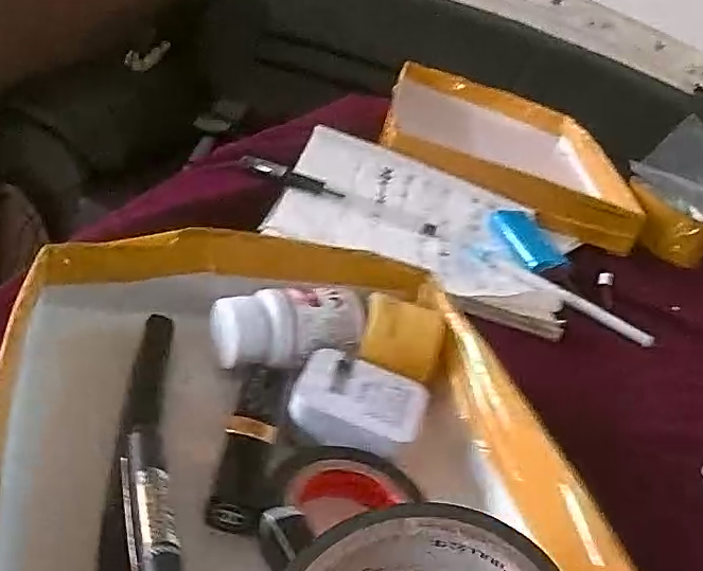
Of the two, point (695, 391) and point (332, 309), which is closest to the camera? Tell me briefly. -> Point (332, 309), I think.
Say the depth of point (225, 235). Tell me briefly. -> Roughly 28.3 cm.
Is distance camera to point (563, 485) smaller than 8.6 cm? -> No
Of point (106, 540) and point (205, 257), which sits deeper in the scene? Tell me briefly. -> Farther: point (205, 257)
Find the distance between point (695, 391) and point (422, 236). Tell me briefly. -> Approximately 21.1 cm.
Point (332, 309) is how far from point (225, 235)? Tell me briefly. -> ~5.8 cm
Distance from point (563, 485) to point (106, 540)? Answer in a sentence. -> I'd say 15.3 cm.
